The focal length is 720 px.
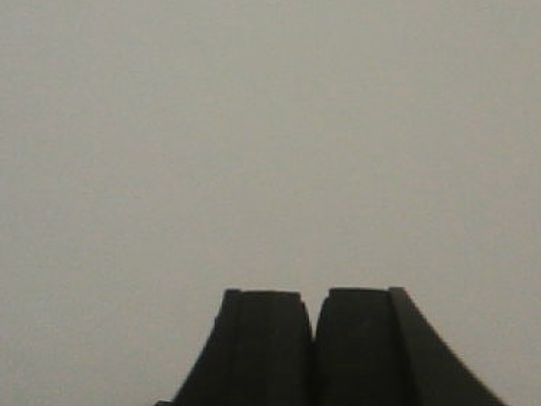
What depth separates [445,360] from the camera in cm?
9.1

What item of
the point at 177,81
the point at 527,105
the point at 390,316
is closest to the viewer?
the point at 390,316

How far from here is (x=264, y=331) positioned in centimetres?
9.8

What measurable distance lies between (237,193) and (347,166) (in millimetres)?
131

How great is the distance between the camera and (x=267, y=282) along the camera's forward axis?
0.82 meters

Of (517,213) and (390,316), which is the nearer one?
(390,316)

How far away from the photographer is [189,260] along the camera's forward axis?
84.7 cm

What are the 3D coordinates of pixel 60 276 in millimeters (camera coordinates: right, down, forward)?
(-248, 86, 879)

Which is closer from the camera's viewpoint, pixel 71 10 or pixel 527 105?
pixel 527 105

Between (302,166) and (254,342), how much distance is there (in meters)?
0.72

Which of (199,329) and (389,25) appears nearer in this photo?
(389,25)

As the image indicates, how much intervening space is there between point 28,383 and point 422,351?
889 millimetres

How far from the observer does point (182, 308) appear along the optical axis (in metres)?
0.86

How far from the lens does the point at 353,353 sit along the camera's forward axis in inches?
3.75

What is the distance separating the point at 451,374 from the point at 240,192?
74.2 centimetres

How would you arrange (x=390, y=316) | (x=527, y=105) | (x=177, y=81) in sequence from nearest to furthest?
(x=390, y=316)
(x=527, y=105)
(x=177, y=81)

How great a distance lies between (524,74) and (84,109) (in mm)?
500

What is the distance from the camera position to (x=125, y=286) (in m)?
0.87

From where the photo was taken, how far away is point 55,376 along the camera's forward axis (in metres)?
0.90

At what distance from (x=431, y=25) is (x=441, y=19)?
12mm

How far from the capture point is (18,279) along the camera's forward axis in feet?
2.92

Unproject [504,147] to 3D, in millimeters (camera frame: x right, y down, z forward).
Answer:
(255, -61, 767)

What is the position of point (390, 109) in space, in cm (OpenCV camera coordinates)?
(13.4, -10.4, 78.4)
